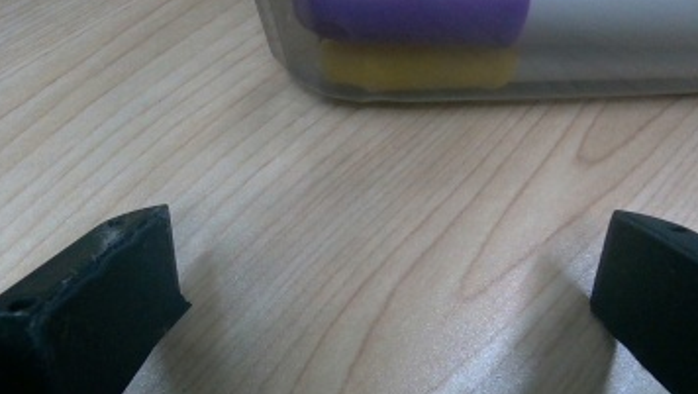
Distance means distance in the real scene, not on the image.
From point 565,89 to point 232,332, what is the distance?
0.106 m

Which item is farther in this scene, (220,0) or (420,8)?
(220,0)

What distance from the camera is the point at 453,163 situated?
0.114 meters

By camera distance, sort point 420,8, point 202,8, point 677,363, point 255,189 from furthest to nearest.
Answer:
point 202,8 → point 255,189 → point 420,8 → point 677,363

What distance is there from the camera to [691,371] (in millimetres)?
66

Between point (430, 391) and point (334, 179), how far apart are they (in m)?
0.055

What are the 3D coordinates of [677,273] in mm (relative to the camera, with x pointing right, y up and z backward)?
(52, -12, -67)

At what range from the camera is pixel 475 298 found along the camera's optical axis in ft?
0.321

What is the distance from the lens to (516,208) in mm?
108

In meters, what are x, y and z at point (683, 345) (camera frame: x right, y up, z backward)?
(0.053, -0.024, -0.067)

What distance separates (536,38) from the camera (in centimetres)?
9.9

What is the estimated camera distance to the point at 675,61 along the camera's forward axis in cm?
10.9

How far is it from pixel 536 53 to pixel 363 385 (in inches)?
3.42

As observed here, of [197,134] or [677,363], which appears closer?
[677,363]

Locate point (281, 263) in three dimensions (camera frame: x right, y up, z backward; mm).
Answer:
(-16, -16, -101)

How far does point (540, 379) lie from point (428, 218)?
0.043 m

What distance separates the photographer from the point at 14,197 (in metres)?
0.106

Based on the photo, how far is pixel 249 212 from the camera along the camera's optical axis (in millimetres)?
106

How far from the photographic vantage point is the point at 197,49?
12.8 cm

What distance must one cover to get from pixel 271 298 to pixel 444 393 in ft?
0.141

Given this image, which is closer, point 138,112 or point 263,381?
point 263,381

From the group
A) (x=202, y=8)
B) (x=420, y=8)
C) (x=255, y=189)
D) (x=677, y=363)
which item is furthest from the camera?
(x=202, y=8)

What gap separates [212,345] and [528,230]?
0.080 m
